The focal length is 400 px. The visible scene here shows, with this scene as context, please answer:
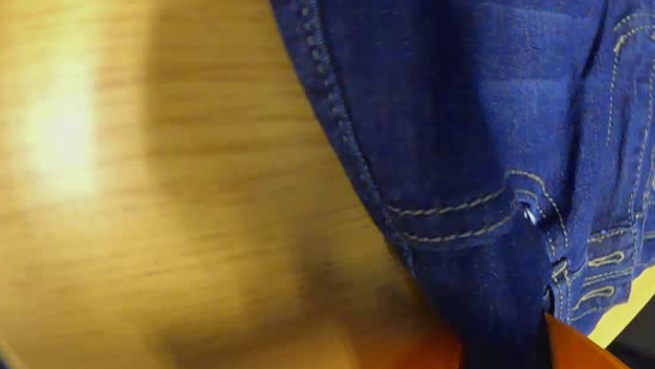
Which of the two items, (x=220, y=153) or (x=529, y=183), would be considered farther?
(x=529, y=183)

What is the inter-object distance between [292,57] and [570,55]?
93 millimetres

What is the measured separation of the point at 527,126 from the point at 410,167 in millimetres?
44

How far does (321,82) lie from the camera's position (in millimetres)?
86

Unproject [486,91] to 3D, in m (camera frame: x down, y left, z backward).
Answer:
(-0.029, -0.041, -0.094)

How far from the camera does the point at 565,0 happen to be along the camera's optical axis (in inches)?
3.80

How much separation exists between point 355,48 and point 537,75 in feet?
0.197

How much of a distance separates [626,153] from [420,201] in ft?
0.399

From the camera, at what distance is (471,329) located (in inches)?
4.10

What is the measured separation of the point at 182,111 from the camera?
80 mm

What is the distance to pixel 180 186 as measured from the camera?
0.084 m

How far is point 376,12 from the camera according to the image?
0.079 metres

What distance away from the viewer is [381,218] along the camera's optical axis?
10.2 centimetres

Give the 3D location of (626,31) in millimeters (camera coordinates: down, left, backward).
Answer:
(-78, -124, -117)

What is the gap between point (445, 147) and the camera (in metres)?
0.093

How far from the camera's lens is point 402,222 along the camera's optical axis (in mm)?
101

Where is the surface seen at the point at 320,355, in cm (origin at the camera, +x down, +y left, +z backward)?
(5.7, 0.7, -10.7)

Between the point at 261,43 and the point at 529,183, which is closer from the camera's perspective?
the point at 261,43

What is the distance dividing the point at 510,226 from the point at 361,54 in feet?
0.222

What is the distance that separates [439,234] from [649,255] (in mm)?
222
